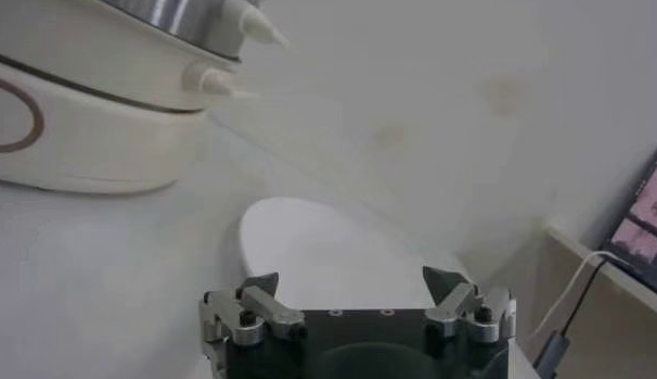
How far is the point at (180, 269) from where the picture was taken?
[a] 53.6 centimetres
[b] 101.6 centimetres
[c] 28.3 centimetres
[c]
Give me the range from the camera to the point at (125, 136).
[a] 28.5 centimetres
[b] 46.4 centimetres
[a]
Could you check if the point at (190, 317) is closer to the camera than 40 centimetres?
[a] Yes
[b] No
[a]
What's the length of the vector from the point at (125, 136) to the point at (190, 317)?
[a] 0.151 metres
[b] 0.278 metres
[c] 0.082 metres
[a]
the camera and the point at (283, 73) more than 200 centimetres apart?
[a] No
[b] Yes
[a]
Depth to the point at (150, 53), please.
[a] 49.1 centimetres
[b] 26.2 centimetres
[b]
